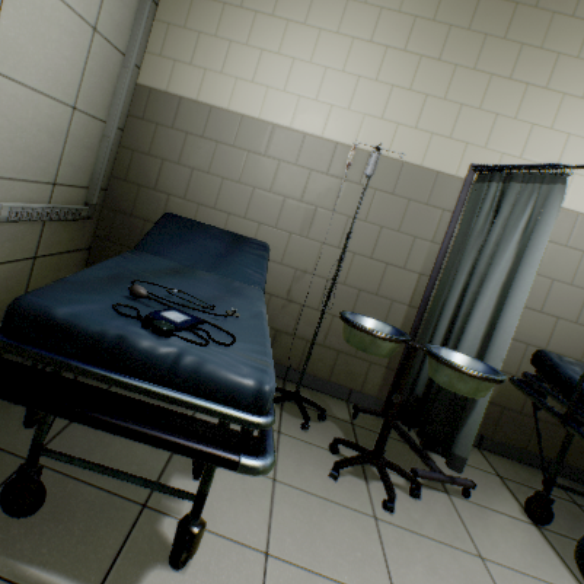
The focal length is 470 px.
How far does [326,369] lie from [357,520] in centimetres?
149

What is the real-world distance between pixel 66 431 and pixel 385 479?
5.17ft

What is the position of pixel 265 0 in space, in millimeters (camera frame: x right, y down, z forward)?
(-199, -2170, 3268)

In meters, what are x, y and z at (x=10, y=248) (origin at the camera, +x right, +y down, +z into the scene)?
(-1.63, -0.25, 2.51)

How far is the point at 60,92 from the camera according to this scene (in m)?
2.44

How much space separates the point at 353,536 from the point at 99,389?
1440 millimetres

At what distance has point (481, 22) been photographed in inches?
129

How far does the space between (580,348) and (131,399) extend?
11.3 feet

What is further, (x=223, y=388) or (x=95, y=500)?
(x=95, y=500)

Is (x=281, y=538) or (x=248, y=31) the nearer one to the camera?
(x=281, y=538)

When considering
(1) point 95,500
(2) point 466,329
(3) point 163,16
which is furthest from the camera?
(3) point 163,16

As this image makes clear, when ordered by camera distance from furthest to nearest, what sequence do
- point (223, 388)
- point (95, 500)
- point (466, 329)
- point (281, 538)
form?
point (466, 329) > point (281, 538) > point (95, 500) > point (223, 388)

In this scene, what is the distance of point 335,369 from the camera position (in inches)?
147

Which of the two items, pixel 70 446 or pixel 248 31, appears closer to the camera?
pixel 70 446

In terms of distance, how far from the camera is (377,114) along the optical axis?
340cm

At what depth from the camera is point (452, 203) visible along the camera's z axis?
3.50 m

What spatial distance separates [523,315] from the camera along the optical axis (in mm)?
3631

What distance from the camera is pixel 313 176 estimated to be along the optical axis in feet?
11.4

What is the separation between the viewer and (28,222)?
8.49 feet

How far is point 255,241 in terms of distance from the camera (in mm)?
3043

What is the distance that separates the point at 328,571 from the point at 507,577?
3.05 ft

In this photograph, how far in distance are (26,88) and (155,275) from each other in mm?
1240

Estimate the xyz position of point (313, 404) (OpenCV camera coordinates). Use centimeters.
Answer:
(12, 72, 319)
